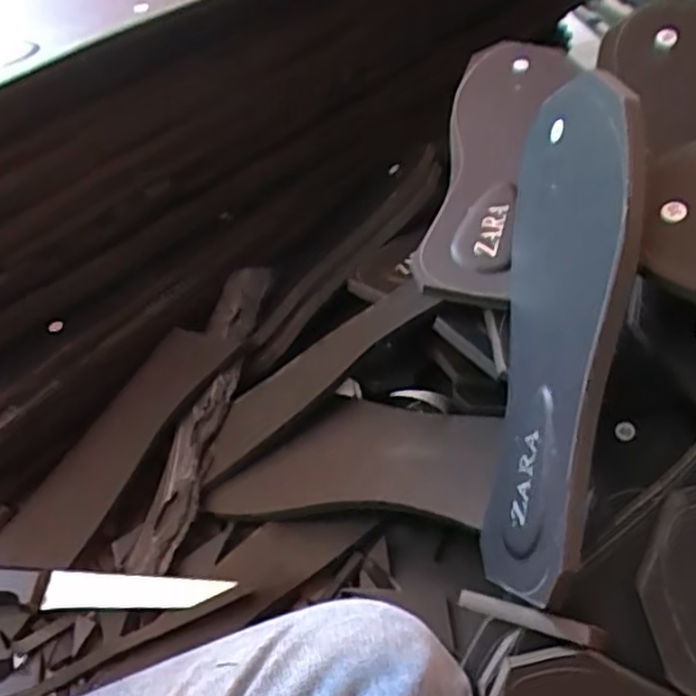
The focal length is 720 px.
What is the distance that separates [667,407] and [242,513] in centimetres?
27.8

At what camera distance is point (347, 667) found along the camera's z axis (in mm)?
305

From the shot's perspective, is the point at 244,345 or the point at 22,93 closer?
the point at 22,93

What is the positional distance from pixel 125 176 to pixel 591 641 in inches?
16.82

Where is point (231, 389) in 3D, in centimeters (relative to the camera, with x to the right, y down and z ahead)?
(-8.9, 3.1, 54.3)

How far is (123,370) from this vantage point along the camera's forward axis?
0.554 metres

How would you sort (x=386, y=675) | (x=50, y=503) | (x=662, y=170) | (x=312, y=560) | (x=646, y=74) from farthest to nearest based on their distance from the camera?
1. (x=50, y=503)
2. (x=312, y=560)
3. (x=646, y=74)
4. (x=662, y=170)
5. (x=386, y=675)

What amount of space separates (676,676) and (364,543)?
0.209m

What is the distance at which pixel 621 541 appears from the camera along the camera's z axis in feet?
1.085

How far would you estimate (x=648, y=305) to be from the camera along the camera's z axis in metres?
0.360

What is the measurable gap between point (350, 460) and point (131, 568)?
0.163 meters

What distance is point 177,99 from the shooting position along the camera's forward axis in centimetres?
52.6

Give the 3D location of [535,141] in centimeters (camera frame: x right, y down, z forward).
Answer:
(10.3, -11.3, 39.3)

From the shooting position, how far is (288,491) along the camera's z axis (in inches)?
18.91

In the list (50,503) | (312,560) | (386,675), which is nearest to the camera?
(386,675)

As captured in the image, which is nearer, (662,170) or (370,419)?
(662,170)

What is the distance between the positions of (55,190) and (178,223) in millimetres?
124

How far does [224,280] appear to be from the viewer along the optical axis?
0.600 metres

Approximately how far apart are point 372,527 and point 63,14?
1.850 ft

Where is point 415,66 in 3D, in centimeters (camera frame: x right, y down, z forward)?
(6.4, -27.0, 68.5)

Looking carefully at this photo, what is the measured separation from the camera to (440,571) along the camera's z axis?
1.501ft

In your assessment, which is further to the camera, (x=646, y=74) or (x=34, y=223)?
(x=34, y=223)

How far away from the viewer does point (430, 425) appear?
47.5 centimetres
